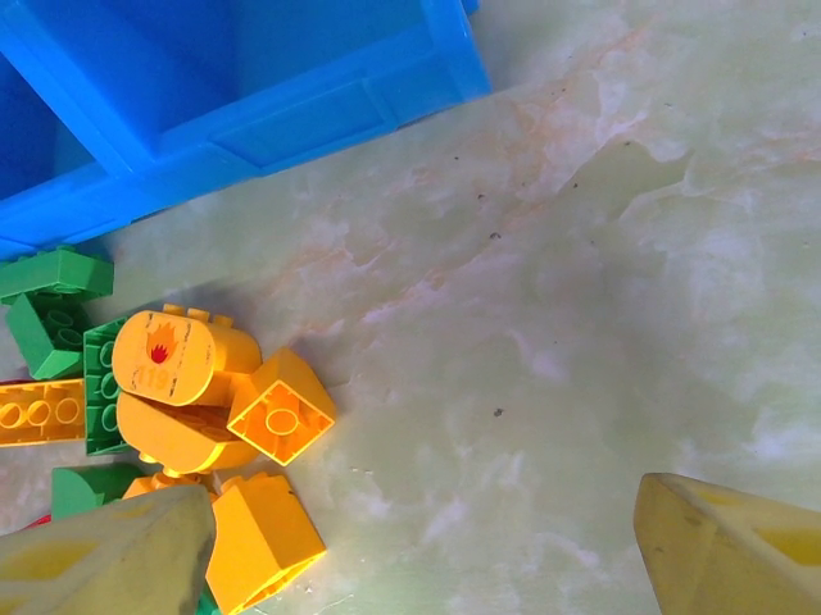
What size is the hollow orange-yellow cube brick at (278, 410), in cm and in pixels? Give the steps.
Physical size ~ 3.9 cm
Opposite edges: (245, 440), (316, 377)
Size in pixels = sqrt((316 - 245)**2 + (440 - 377)**2) = 95 px
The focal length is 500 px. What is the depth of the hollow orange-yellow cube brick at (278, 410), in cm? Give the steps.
Depth = focal length * physical size / size in pixels = 500 * 3.9 / 95 = 20.5 cm
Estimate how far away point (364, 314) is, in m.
0.224
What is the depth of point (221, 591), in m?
0.188
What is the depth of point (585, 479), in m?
0.178
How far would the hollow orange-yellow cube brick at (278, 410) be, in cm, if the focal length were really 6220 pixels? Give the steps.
Depth = focal length * physical size / size in pixels = 6220 * 3.9 / 95 = 255.3 cm
